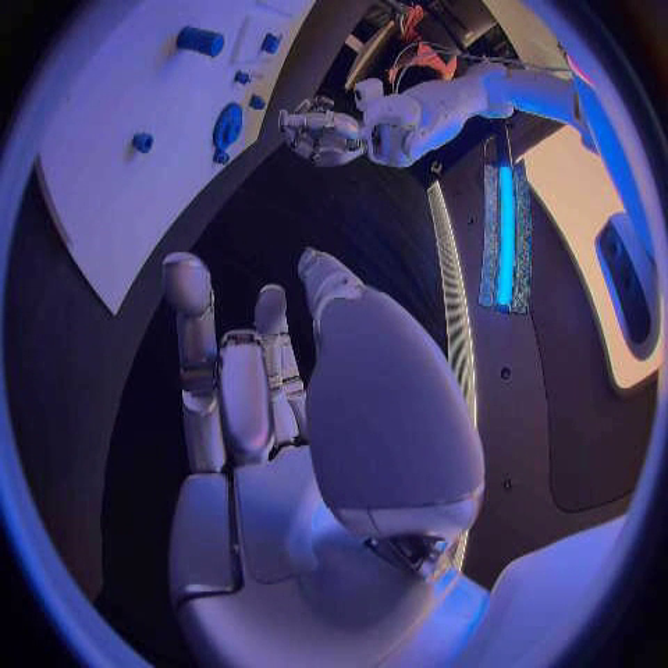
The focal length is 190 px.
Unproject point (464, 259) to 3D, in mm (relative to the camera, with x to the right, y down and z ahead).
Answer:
(1301, -577, 1487)

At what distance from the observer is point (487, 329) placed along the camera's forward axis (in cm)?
114.4

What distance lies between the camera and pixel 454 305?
1.450 metres

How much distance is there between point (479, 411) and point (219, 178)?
1.636 meters

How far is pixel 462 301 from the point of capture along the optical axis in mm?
1395

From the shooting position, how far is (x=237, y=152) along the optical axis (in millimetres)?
275

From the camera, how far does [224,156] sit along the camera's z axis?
0.717ft

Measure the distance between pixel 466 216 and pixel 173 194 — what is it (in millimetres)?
2326

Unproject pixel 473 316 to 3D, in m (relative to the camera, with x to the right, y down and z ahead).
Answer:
(1.191, -0.118, 1.279)

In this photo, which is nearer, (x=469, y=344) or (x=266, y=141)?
(x=266, y=141)

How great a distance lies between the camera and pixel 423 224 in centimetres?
177.3

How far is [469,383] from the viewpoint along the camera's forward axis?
1154 mm

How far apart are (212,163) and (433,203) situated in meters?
2.684

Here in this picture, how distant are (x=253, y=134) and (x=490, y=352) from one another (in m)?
1.624

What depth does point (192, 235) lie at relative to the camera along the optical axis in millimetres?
287

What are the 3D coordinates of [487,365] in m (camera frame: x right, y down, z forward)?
(1.163, 0.180, 1.085)

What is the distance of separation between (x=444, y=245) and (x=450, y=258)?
0.592 feet

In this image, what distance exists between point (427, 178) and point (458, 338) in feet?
6.837

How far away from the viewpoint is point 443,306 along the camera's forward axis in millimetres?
1531
